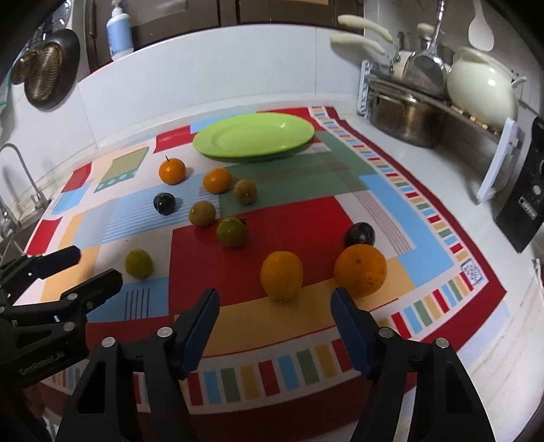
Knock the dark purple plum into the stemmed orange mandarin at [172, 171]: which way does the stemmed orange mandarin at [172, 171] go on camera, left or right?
Left
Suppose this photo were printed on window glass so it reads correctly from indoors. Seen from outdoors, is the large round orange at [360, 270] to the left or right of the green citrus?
Left
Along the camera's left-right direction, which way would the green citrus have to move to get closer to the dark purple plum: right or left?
Right
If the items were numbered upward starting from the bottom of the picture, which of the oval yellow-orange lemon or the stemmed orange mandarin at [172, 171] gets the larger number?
The stemmed orange mandarin
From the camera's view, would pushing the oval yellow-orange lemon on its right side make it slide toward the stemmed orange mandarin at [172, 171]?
Yes
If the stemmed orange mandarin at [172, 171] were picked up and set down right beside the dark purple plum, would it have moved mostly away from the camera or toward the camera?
Toward the camera
